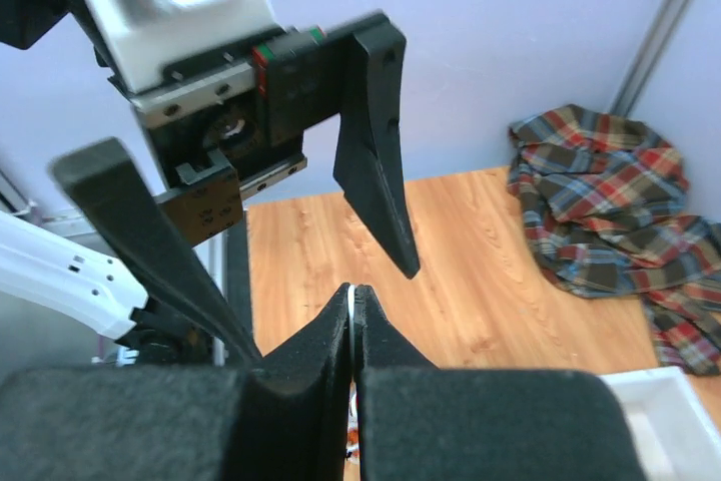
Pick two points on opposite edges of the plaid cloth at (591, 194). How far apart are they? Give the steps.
Real size ≈ 40.7 cm
Endpoints: (518, 122), (711, 312)
Size in pixels = √((711 - 518)² + (312 - 122)²) = 271 px
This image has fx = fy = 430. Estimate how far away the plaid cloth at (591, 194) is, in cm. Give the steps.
Depth = focal length × real size / size in pixels = 430 × 40.7 / 271 = 64.6 cm
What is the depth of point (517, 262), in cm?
64.0
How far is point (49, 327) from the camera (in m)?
0.569
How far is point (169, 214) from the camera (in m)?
0.185
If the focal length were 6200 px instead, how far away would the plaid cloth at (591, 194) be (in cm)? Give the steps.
Depth = focal length × real size / size in pixels = 6200 × 40.7 / 271 = 931.1 cm
